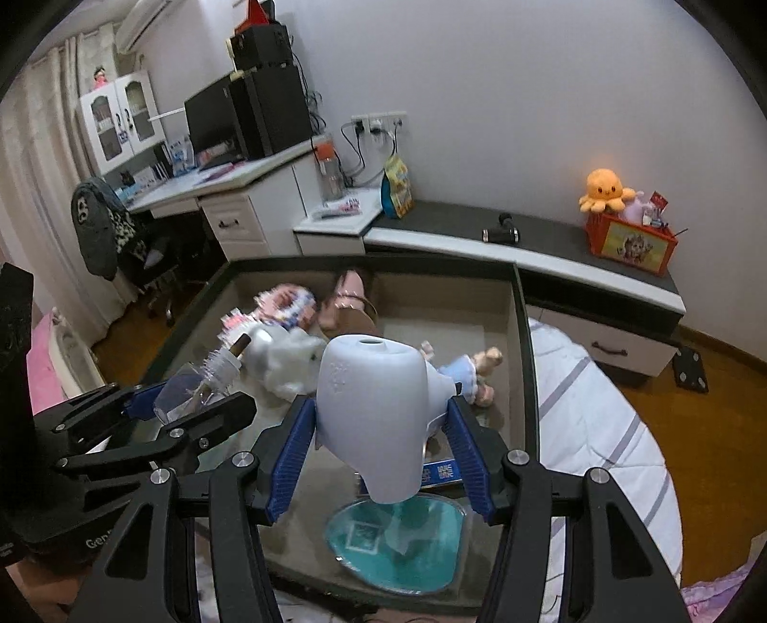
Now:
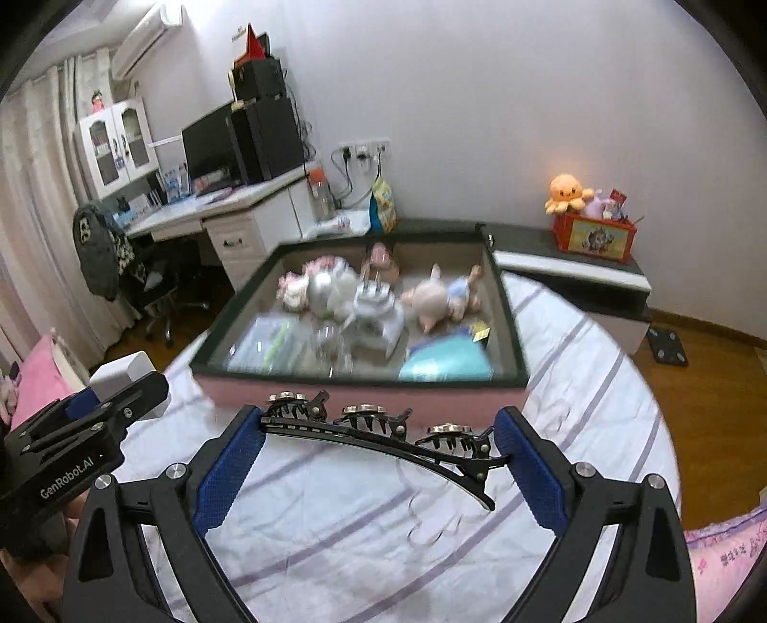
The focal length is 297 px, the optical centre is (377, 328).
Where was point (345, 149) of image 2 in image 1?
[358, 122]
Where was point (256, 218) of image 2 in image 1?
[252, 198]
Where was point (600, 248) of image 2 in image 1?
[636, 256]
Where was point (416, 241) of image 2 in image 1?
[411, 271]
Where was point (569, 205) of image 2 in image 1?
[607, 205]
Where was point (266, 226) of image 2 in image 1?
[265, 206]
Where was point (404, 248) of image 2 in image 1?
[393, 280]
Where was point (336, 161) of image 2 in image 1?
[347, 135]
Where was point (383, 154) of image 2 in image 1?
[399, 129]
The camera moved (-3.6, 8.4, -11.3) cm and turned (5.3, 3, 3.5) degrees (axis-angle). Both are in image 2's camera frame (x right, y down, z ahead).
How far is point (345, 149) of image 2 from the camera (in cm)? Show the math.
Same point in image 1: (358, 122)
Lens distortion: too large to triangulate
Estimated depth ≈ 118.9 cm
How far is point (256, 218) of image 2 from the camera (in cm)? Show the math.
Same point in image 1: (252, 198)
Lens distortion: too large to triangulate
Estimated depth ≈ 99.0 cm
